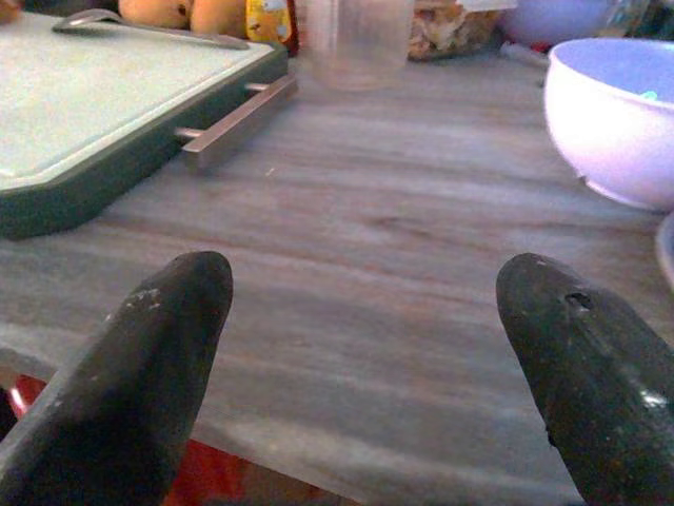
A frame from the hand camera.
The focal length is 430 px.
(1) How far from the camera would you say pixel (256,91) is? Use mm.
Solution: approx. 306 millimetres
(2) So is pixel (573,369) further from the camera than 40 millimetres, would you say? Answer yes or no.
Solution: yes
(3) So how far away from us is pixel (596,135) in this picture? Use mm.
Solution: approx. 202 millimetres
